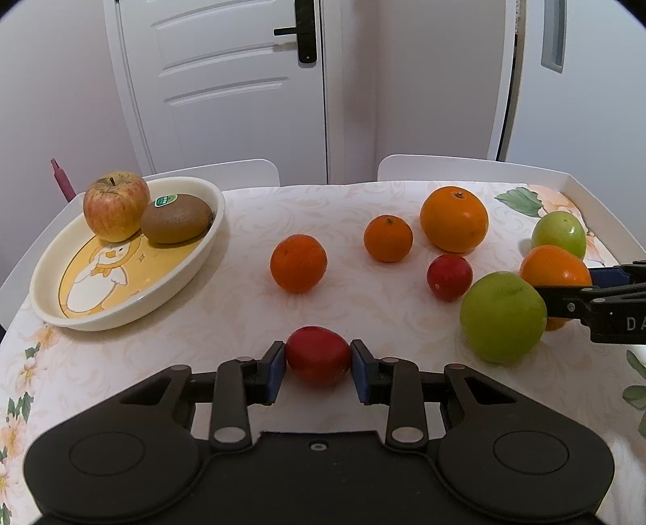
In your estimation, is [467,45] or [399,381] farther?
[467,45]

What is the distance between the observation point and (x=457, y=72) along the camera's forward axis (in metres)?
0.372

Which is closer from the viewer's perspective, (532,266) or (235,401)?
(235,401)

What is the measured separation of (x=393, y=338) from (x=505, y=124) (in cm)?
36.5

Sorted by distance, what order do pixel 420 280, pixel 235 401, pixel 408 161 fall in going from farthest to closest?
pixel 408 161
pixel 420 280
pixel 235 401

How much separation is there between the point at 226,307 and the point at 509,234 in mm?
262

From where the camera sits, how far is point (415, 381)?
0.087 m

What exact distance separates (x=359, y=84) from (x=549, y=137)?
822 millimetres

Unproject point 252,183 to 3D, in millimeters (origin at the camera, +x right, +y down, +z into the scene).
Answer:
(-71, -102, 301)

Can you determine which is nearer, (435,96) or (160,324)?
(160,324)

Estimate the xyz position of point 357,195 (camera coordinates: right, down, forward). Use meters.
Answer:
(0.039, -0.085, 0.295)

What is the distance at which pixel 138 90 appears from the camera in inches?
33.87

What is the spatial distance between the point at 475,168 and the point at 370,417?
0.290m

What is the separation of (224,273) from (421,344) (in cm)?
15.0

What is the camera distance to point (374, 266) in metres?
0.222

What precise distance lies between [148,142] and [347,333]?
1.286 metres

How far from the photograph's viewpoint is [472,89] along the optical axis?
34.6cm

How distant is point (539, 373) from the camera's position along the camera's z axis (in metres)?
0.146

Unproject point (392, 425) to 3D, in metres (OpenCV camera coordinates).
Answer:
(0.018, 0.035, 0.065)

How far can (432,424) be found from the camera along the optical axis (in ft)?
0.435

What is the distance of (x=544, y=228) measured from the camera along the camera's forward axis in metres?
0.196

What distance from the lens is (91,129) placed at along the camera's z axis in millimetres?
734

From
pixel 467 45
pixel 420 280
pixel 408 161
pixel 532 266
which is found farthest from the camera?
pixel 467 45
